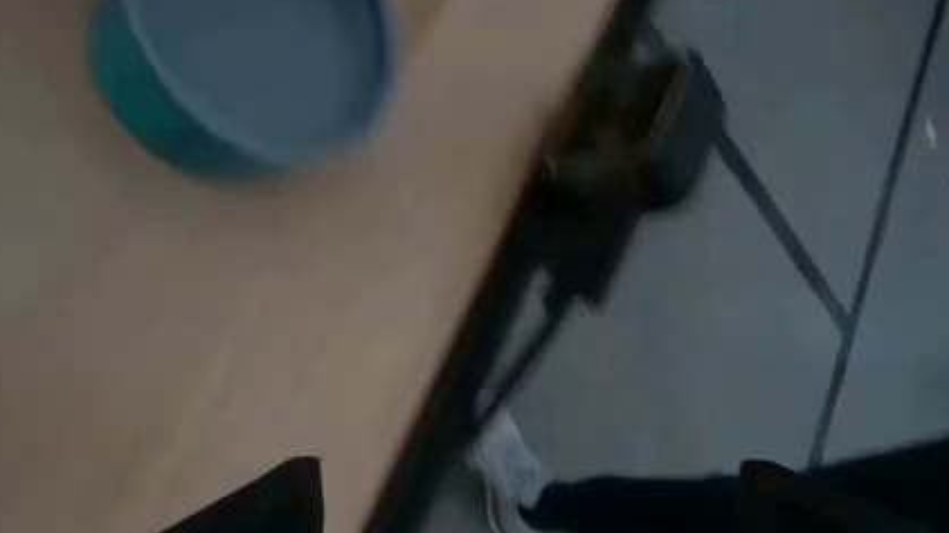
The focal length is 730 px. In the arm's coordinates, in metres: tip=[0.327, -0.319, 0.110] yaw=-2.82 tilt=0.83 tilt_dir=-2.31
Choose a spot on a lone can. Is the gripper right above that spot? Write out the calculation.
Lone can: pixel (248, 59)
Going straight down, the gripper lands at: (225, 450)
Error right in the image: about -0.008 m, ignoring height (the point only appears right of the landing spot because of the viewpoint)
Error up in the image: about 0.091 m
Image right, in the arm's axes = (cos(yaw), sin(yaw)) = (cos(-2.82), sin(-2.82)) = (-0.949, -0.316)
Image up, in the arm's axes = (-sin(yaw), cos(yaw)) = (0.316, -0.949)
Move = error right * image right + error up * image up = -0.008 * (-0.949, -0.316) + 0.091 * (0.316, -0.949) = (0.036, -0.084) m
Goal = tip + move = (0.327, -0.319) + (0.036, -0.084) = (0.363, -0.403) m
Distance to move = sqrt(0.036^2 + (-0.084)^2) = 0.091 m
Lined up (within 0.02 m)? 0.091 >= 0.02, so no
